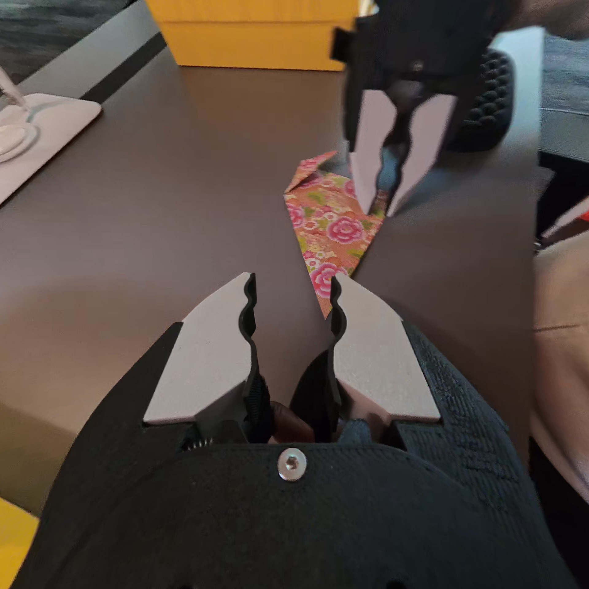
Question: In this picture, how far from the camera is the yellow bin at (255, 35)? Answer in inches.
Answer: 13.1 inches from the camera.

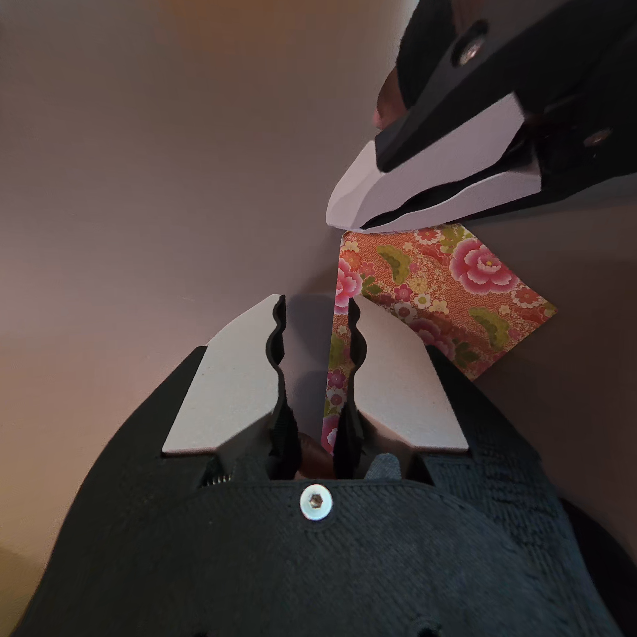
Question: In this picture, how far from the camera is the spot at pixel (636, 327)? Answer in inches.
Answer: 5.0 inches from the camera.

